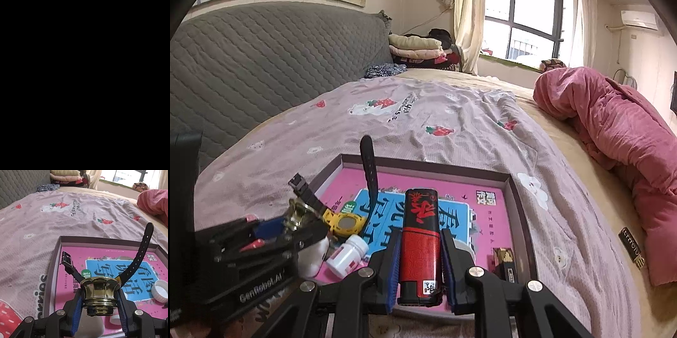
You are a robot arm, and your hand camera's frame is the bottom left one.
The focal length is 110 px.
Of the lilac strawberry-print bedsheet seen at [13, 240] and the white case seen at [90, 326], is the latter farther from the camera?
No.

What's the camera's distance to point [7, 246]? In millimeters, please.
245 millimeters.

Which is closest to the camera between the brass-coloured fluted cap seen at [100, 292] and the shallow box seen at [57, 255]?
The brass-coloured fluted cap.

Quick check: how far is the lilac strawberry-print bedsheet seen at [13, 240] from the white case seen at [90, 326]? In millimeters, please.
291 millimeters.

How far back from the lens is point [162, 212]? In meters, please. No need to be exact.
0.71 meters.

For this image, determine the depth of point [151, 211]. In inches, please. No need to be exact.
32 inches.

